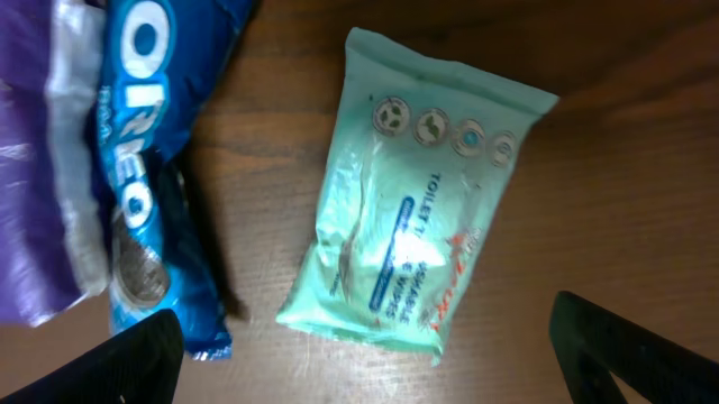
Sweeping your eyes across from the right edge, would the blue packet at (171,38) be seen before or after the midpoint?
after
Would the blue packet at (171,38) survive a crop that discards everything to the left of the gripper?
no
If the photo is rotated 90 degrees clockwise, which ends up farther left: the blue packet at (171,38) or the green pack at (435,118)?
the green pack
